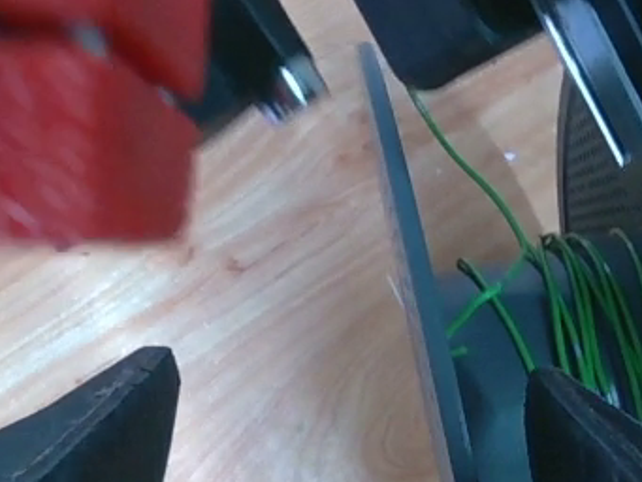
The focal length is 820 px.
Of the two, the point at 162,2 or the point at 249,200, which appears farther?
the point at 249,200

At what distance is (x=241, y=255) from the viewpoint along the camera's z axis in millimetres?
324

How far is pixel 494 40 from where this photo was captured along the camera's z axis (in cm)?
9.1

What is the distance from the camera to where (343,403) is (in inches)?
12.32

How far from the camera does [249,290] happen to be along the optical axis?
1.056ft

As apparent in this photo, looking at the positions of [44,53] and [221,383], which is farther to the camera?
[221,383]

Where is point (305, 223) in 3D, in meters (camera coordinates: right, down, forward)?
(-0.006, -0.007, 0.323)

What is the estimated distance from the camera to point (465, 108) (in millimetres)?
323

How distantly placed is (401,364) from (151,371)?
0.19 m

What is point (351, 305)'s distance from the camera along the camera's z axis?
31.7cm

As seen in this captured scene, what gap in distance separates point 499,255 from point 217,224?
11.2 centimetres

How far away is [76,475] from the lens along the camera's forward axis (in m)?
0.10

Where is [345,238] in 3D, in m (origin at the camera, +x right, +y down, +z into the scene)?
(0.010, -0.001, 0.321)

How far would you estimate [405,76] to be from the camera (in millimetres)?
100

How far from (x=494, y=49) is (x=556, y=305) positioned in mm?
96

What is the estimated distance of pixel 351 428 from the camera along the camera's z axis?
31.1cm

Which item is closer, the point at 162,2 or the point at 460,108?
the point at 162,2

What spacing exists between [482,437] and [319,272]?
0.16 m

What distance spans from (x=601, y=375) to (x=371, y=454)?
158 mm

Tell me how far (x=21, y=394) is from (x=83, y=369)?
27 millimetres

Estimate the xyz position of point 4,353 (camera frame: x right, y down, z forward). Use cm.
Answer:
(-12.6, 4.5, 32.8)
